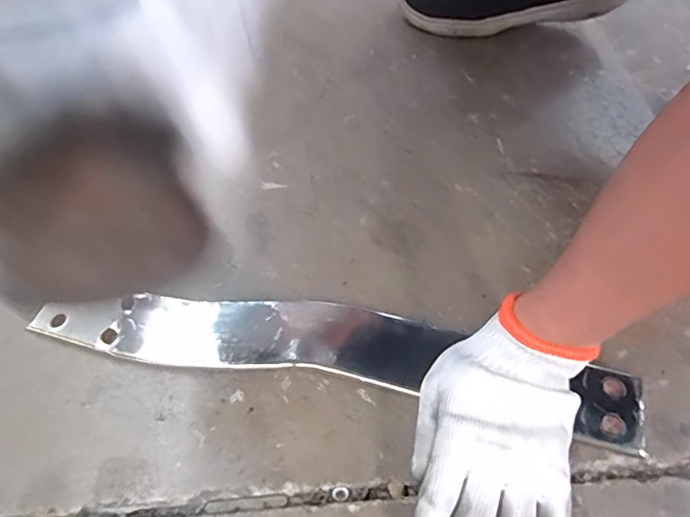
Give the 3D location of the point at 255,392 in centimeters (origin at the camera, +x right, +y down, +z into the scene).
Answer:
(-6.8, 10.1, 39.1)

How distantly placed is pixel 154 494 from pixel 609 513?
30.3cm

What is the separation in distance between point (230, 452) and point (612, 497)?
26.0 cm

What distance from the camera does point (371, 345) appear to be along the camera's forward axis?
40.0cm

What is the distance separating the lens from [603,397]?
370 mm

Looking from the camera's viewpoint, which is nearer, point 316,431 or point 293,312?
point 316,431

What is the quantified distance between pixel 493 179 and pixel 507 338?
20.5cm

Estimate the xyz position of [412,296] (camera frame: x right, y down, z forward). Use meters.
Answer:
(0.055, 0.032, 0.429)

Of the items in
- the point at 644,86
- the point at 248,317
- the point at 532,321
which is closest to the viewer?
the point at 532,321

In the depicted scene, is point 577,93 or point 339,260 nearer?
point 339,260

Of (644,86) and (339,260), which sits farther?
(644,86)

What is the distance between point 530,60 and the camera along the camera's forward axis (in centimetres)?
60.8

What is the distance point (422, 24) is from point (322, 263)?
1.159 ft

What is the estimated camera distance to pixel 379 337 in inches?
15.92

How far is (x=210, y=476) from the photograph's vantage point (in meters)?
0.36

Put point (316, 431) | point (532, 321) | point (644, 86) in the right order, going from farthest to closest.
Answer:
point (644, 86) > point (316, 431) > point (532, 321)

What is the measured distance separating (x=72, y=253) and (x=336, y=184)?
0.31 metres

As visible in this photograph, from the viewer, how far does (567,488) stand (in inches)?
12.68

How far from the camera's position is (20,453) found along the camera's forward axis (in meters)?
0.38

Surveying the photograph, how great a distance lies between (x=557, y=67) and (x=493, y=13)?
0.324 ft

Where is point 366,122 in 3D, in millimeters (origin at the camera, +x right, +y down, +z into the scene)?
(23, -145, 553)

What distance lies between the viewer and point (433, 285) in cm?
43.4

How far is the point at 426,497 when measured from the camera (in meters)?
0.31
